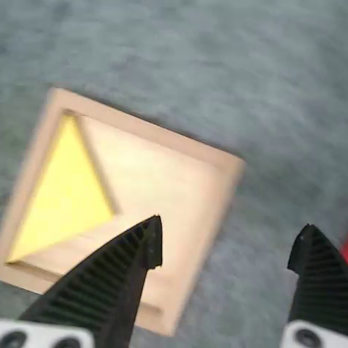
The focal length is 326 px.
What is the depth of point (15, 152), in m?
0.204
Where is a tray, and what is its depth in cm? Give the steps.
Pixel: (227, 167)
Endpoints: (18, 179), (208, 250)
Size in the image = sqrt((208 - 18)**2 + (250 - 179)**2) = 203 px
Actual size ~ 12.6 cm
Depth = focal length * actual size / size in the image = 326 * 12.6 / 203 = 20.2 cm
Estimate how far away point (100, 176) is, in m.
0.206
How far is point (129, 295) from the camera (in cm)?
9.5
